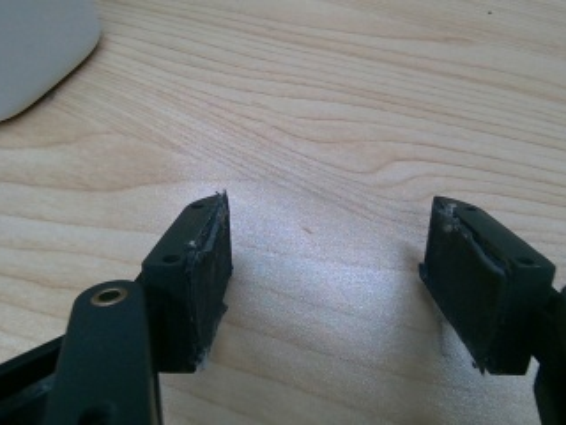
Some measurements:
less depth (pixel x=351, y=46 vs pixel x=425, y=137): pixel x=425, y=137
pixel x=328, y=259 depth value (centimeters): 10.9
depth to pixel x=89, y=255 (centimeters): 11.2
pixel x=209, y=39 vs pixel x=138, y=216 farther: pixel x=209, y=39
